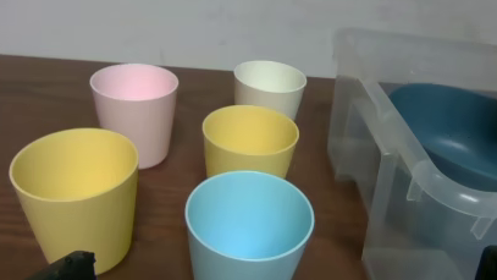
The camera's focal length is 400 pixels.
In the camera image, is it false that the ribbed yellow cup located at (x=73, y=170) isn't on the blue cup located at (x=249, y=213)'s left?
yes
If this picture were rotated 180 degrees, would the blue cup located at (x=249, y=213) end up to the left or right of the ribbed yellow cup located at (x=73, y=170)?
left
